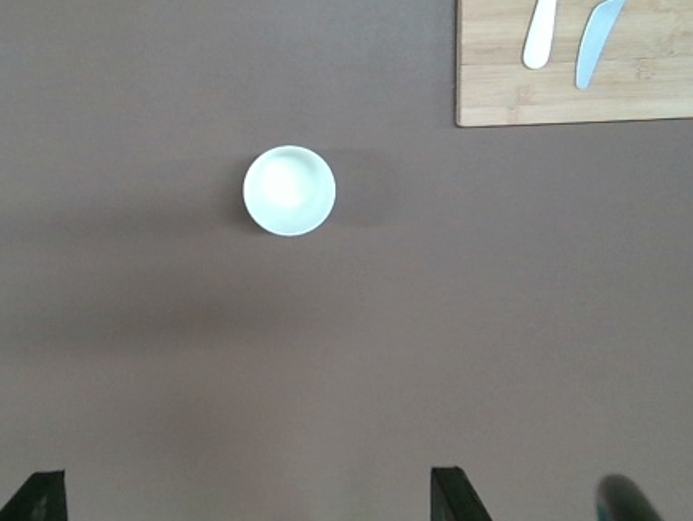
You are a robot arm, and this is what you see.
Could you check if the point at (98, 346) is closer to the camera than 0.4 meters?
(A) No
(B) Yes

(A)

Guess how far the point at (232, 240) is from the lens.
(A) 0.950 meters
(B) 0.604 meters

(B)

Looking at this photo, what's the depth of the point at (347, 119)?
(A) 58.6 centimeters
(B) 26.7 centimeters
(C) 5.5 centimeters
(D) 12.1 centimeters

(A)

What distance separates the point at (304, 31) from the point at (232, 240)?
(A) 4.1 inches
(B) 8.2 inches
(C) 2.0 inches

(B)

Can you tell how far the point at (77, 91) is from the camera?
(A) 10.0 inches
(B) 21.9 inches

(B)

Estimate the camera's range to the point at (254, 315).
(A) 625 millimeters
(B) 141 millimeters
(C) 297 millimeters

(A)

